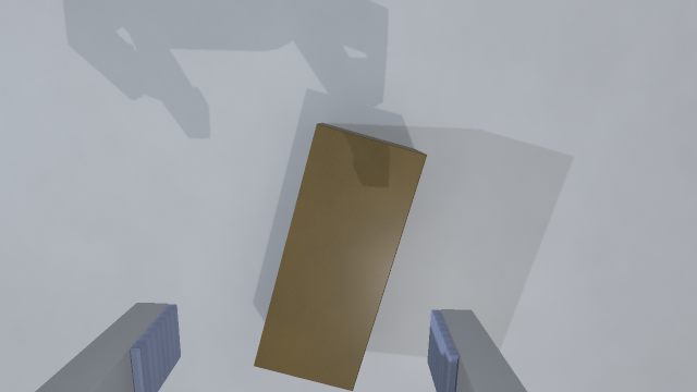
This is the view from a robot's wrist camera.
What distance separates the block near column 338, row 255 from the spot at column 173, row 130? Give it in centimetres. About 10.5 centimeters apart.
Check whether the distance from the camera to the block near column 338, row 255 exceeds 13 centimeters. yes
Estimate the camera's range to the spot at column 173, row 130. Give it in centimetres. About 20.5 centimeters from the camera.
